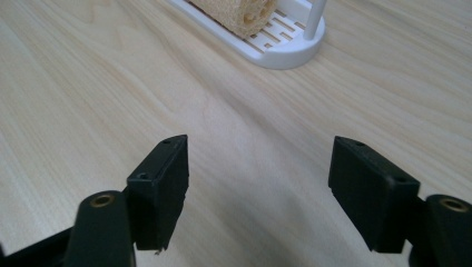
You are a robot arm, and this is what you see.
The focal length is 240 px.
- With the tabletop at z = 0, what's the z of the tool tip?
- approx. 2.9 cm
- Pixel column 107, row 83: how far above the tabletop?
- approx. 0.0 cm
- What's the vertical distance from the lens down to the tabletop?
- approx. 13.1 cm
